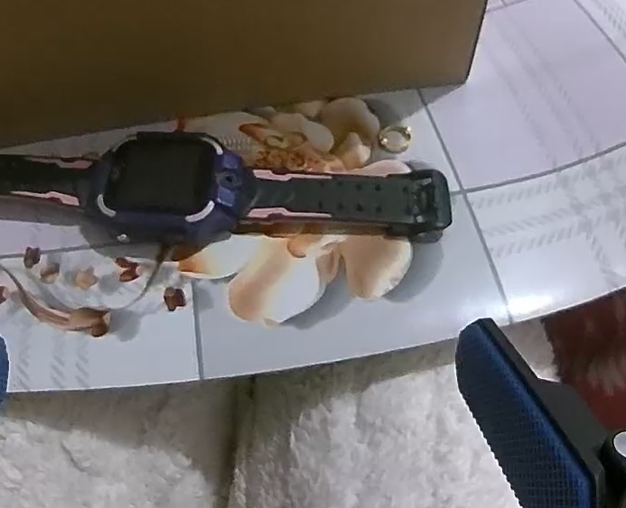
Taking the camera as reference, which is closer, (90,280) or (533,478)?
(533,478)

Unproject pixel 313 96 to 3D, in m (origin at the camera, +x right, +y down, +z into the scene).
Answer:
(0.001, -0.058, 0.199)

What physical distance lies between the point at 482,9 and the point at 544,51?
0.05m

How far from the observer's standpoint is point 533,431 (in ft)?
0.27

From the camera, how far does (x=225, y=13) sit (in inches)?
6.23

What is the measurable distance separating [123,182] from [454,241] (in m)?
0.11

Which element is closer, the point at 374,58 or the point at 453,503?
the point at 453,503

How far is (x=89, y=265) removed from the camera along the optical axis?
0.545 ft

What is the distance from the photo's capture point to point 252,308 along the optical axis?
0.16 metres

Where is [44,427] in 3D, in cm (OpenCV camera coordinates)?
(-10.0, 7.0, 18.9)

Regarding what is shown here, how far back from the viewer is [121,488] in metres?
0.18

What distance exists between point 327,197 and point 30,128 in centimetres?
11.1

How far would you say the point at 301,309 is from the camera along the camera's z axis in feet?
0.53

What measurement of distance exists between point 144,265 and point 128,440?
7.3 cm

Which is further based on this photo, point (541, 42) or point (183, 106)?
point (541, 42)

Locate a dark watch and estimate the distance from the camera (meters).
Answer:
(167, 183), 0.166 meters

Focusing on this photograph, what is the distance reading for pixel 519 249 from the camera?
0.554 feet

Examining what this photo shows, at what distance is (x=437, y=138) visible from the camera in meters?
0.19

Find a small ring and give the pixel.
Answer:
(395, 137)
